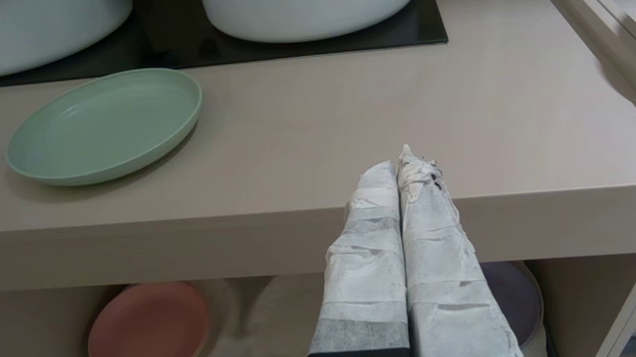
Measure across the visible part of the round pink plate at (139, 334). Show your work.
Physical size ≈ 19.7 cm
Opposite edges: (88, 337), (210, 330)
Size in the image = √((210 - 88)² + (337 - 330)²) = 122 px
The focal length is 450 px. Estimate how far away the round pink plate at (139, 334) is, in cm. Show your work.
Distance from the camera = focal length × physical size / size in the image = 450 × 19.7 / 122 = 72.7 cm
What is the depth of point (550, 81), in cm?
44.6
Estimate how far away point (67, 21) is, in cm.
58.2
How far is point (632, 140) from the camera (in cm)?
37.4
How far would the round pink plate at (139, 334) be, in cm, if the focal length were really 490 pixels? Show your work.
Distance from the camera = focal length × physical size / size in the image = 490 × 19.7 / 122 = 79.1 cm
